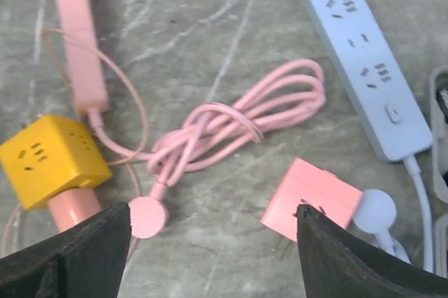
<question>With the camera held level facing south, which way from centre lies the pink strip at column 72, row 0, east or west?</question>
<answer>East</answer>
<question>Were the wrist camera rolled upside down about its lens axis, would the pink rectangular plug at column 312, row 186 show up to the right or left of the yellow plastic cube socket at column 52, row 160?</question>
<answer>Left</answer>
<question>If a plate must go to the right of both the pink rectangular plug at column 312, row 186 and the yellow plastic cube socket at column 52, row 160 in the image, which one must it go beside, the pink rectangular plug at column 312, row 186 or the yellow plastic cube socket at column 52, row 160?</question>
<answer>The pink rectangular plug</answer>
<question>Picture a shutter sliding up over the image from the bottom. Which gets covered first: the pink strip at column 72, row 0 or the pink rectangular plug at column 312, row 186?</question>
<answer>The pink rectangular plug</answer>
